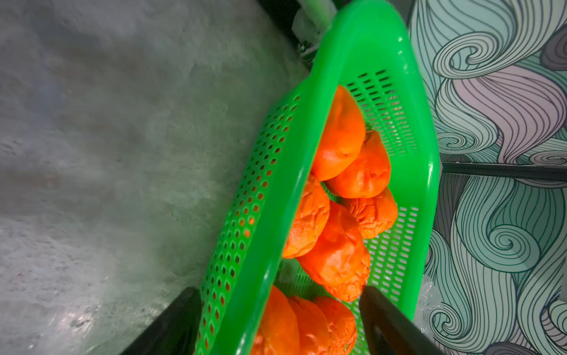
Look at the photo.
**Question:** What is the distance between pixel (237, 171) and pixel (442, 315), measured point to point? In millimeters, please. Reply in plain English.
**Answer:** Around 845 mm, point to point.

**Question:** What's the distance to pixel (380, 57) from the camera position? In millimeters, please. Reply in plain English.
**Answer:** Its depth is about 144 mm.

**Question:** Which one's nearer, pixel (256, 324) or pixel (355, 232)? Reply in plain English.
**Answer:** I'd say pixel (256, 324).

